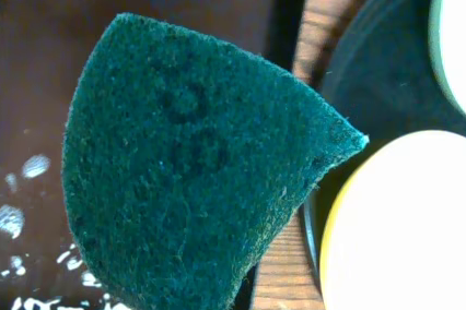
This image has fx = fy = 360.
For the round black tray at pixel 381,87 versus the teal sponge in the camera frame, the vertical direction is up.
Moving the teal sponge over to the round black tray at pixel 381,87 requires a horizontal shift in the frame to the right.
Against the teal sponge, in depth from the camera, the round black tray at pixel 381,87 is farther.
